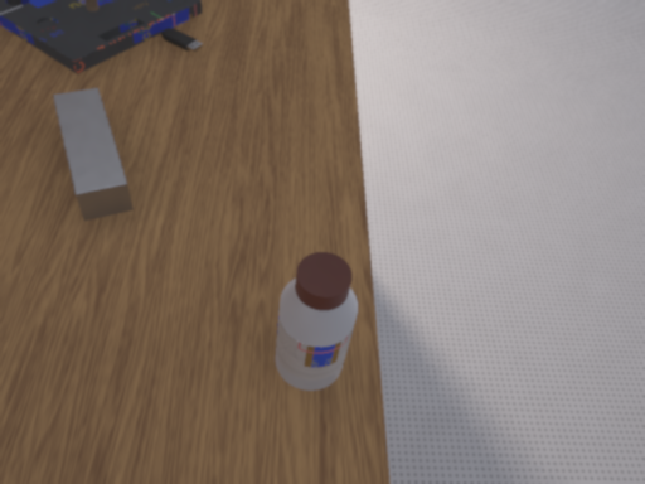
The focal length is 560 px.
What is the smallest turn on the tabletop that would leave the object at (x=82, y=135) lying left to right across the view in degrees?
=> approx. 66 deg
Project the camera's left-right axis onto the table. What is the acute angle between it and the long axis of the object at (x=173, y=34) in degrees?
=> approx. 33 deg
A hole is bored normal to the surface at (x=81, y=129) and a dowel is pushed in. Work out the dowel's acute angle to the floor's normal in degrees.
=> approx. 0 deg
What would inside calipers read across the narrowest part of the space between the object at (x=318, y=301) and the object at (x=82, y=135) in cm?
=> approx. 16.2 centimetres
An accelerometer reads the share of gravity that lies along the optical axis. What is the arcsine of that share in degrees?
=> approx. 50 deg
